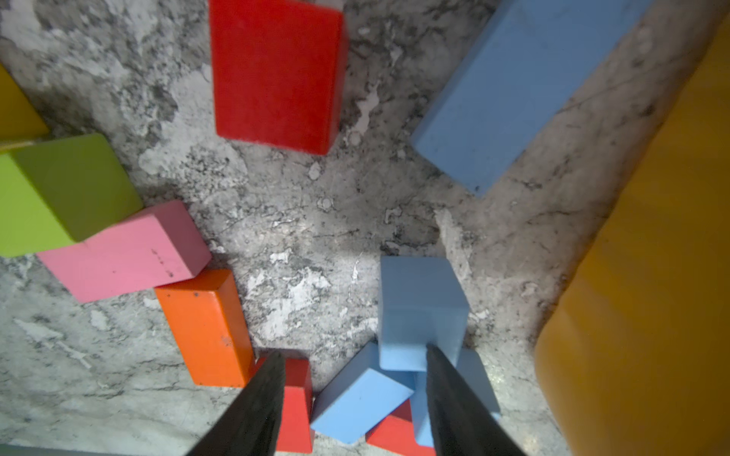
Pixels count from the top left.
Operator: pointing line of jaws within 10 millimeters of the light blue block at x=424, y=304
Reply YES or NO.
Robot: NO
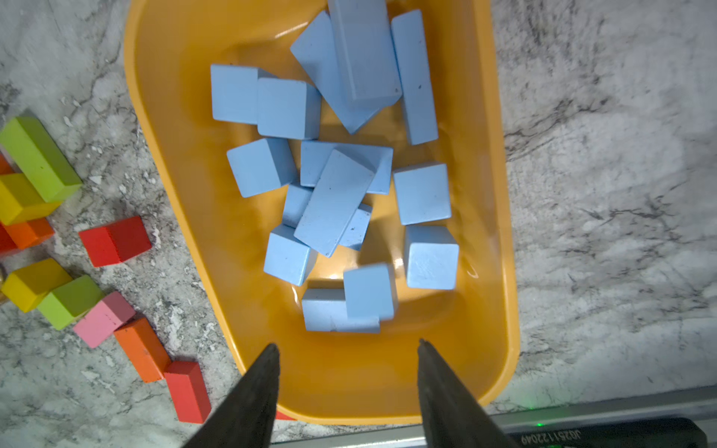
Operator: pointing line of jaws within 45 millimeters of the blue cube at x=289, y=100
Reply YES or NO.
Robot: NO
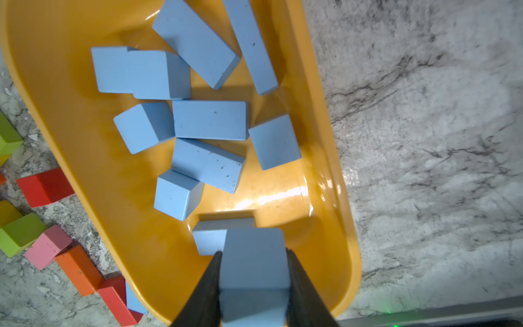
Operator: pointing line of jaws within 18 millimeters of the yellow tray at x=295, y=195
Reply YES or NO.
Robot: NO
